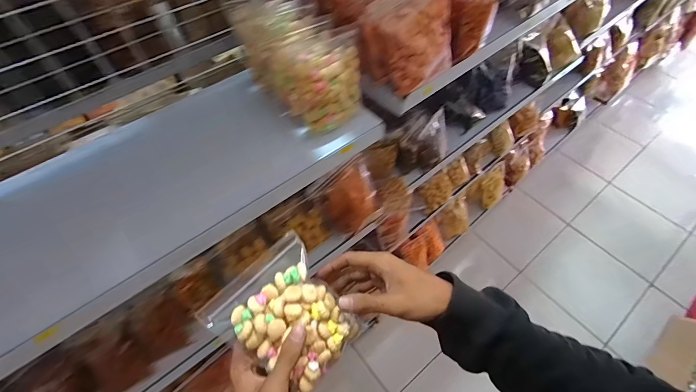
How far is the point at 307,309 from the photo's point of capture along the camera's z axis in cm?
33.6

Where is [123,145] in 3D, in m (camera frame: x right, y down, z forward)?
(-0.400, -0.090, 0.592)

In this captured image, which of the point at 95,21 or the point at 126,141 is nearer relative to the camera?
the point at 95,21

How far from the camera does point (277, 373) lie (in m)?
0.291

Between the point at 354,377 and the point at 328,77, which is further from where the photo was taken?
the point at 354,377

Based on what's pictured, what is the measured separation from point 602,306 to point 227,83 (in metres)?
1.808

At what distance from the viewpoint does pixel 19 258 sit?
1.494ft

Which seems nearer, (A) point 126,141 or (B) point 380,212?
(A) point 126,141

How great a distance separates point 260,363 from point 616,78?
2.807 meters

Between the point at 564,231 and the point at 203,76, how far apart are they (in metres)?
1.785

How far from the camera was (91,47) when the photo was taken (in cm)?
54.5

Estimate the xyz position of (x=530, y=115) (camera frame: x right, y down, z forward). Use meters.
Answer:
(0.732, -0.321, 1.332)

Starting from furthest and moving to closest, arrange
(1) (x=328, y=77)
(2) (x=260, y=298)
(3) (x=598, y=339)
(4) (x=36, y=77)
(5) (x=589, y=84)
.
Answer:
1. (5) (x=589, y=84)
2. (3) (x=598, y=339)
3. (4) (x=36, y=77)
4. (1) (x=328, y=77)
5. (2) (x=260, y=298)

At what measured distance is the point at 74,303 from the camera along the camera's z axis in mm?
489

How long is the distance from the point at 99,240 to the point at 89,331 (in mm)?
166

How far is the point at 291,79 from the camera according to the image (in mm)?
471

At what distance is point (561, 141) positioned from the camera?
207.4 centimetres

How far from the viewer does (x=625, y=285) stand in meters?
1.562

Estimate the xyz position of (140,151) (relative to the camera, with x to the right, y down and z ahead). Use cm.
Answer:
(-38.2, -8.1, 61.0)

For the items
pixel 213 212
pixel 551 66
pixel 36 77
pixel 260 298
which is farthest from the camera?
pixel 551 66

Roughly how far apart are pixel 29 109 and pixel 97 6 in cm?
19.6

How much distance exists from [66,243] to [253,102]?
0.391m

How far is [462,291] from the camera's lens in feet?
1.182
